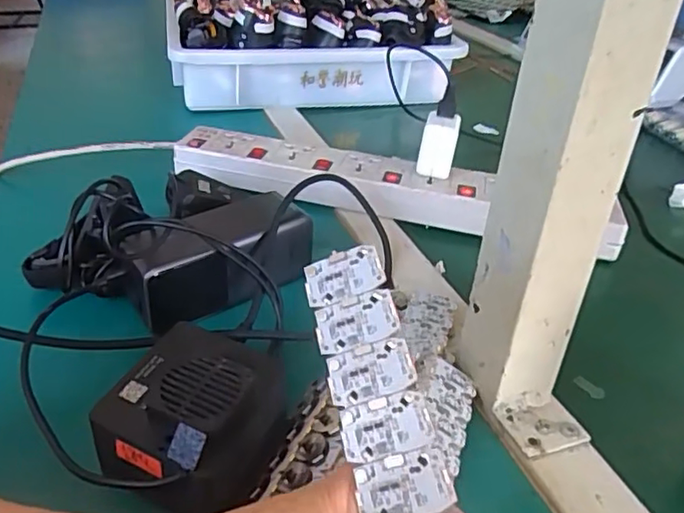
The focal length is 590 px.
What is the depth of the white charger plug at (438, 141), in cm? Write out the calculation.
Edges: (444, 116), (431, 178)
Actual size ~ 5.4 cm
Size in the image = sqrt((444 - 431)**2 + (178 - 116)**2) = 63 px
Depth = focal length * actual size / size in the image = 590 * 5.4 / 63 = 50.6 cm
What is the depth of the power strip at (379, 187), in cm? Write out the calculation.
Edges: (175, 145), (626, 233)
Actual size ~ 40.4 cm
Size in the image = sqrt((626 - 175)**2 + (233 - 145)**2) = 460 px
Depth = focal length * actual size / size in the image = 590 * 40.4 / 460 = 51.8 cm
